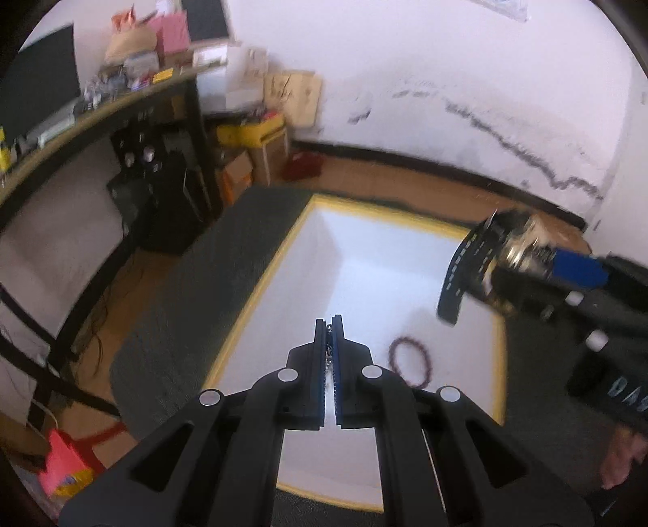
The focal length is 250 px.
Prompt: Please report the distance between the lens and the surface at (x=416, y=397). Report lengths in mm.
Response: 69 mm.

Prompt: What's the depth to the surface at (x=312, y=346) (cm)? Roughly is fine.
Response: 10 cm.

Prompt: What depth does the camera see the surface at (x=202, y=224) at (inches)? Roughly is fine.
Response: 41 in.

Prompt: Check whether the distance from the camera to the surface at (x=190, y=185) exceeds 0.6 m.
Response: Yep.

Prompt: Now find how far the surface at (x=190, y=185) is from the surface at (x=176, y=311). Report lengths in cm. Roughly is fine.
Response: 78 cm.

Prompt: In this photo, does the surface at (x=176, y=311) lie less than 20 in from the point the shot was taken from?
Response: Yep.

